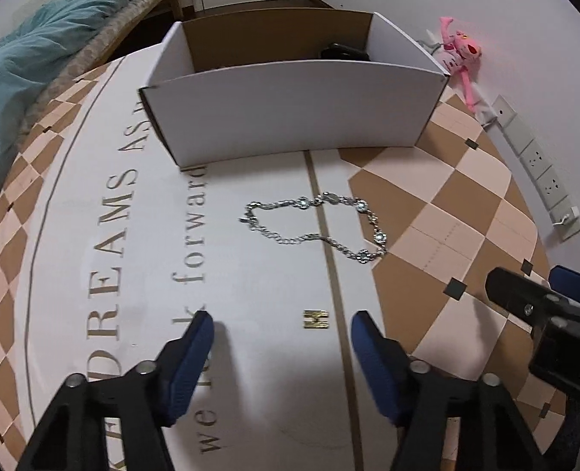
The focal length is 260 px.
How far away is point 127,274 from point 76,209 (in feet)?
0.277

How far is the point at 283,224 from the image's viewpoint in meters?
0.152

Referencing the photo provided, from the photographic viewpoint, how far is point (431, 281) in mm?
138

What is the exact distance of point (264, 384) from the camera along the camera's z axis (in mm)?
114

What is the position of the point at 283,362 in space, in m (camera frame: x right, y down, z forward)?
(-0.003, 0.063, 0.119)

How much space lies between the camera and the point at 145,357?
0.116m

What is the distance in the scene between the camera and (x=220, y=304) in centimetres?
13.1

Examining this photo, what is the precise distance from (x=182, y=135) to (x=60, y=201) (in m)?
0.134

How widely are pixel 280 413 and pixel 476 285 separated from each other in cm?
14.0

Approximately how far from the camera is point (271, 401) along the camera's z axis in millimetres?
110

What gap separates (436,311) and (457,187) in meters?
0.100

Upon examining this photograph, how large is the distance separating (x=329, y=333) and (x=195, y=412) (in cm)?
8.2

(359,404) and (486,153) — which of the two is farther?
(486,153)

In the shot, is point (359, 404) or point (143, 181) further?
point (143, 181)

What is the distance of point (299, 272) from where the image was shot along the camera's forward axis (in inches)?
5.50

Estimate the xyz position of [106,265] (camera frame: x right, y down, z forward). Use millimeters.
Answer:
(-116, 18, 137)

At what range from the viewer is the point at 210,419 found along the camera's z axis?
104 mm

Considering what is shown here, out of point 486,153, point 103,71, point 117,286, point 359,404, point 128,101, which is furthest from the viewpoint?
point 103,71

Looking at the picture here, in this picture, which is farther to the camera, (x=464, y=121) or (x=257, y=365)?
(x=464, y=121)

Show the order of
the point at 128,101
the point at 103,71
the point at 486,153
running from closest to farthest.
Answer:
the point at 486,153
the point at 128,101
the point at 103,71

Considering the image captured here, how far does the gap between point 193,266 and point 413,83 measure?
16.9 cm

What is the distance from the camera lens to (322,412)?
4.26 inches

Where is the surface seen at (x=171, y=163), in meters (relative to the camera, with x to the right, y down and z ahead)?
(-0.085, -0.053, 0.172)
